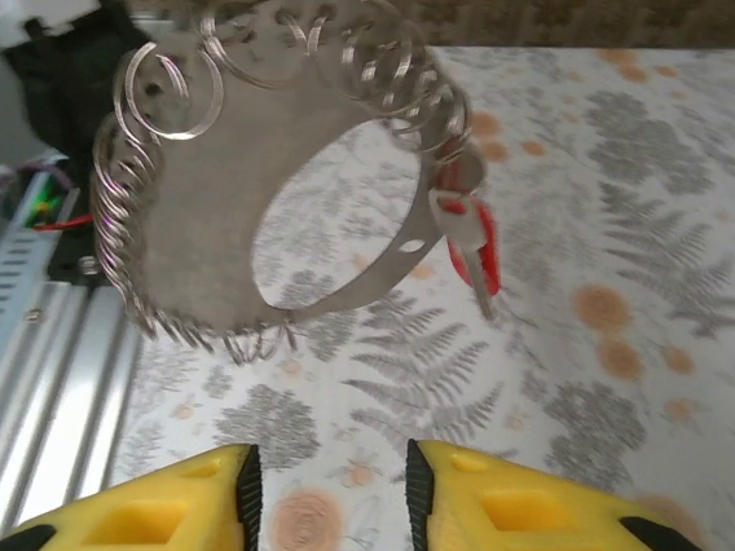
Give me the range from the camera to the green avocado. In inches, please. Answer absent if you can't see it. absent
